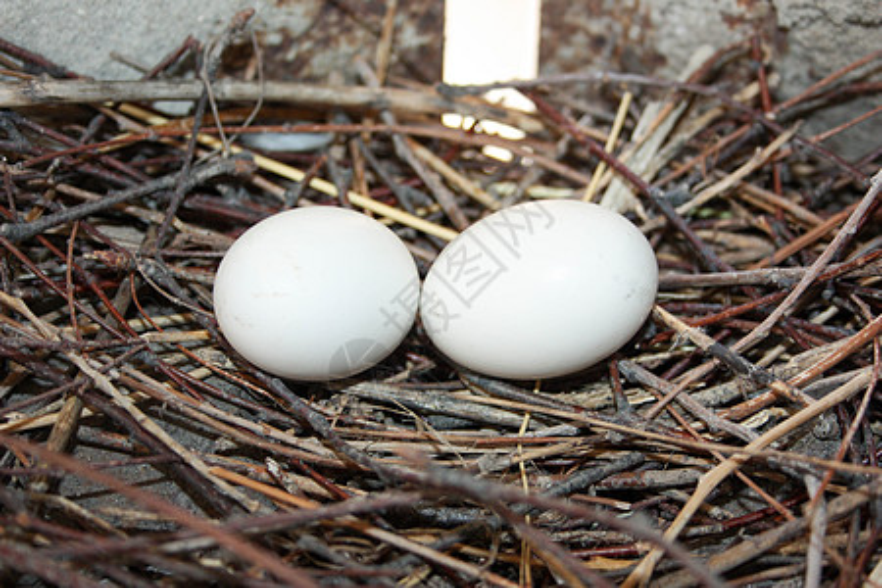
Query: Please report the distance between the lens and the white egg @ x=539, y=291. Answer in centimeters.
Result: 18.8 centimetres
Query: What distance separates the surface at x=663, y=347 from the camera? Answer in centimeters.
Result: 21.1 centimetres
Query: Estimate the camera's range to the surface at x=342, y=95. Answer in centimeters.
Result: 23.2 centimetres
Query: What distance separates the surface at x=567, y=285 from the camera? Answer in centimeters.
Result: 18.7 centimetres
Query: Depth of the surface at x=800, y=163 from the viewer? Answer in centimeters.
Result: 23.7 centimetres
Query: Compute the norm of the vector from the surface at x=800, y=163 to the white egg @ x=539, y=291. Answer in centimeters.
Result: 8.0 centimetres
